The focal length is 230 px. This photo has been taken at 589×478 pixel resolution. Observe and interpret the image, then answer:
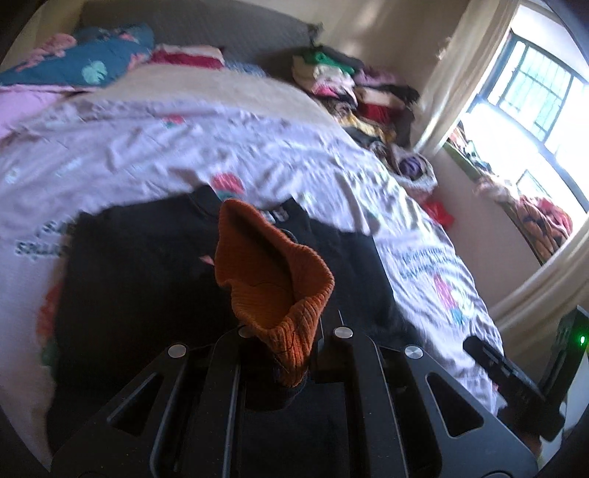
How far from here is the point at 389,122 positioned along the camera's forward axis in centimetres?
157.4

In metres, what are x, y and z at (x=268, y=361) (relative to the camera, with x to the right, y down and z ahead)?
(-0.009, 0.045, 0.072)

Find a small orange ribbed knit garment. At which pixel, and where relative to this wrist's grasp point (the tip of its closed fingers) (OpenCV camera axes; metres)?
(272, 272), offset (-0.009, -0.018, -0.033)

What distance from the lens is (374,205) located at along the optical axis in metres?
0.50

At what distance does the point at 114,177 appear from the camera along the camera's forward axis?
0.24m

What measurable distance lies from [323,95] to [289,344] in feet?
5.35

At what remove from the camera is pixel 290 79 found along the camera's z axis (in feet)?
5.04

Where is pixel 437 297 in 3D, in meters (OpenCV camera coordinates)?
(0.263, 0.115, 0.346)

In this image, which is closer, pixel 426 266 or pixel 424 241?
pixel 426 266

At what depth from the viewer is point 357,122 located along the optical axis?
4.852 ft

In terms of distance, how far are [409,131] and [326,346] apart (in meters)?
1.95

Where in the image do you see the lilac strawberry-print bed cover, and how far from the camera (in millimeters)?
[184,147], 361 millimeters

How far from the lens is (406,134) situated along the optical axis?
5.122 ft

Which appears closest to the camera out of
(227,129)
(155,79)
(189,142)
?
(189,142)

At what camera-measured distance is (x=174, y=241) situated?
21.6cm

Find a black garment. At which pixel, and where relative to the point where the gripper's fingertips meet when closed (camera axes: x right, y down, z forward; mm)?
[147,276], offset (-133, 3, 43)

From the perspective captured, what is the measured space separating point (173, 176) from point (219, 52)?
1610 mm

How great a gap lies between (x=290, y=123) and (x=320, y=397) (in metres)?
0.62

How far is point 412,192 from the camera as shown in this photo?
1.36m

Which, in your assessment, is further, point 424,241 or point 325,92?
point 325,92
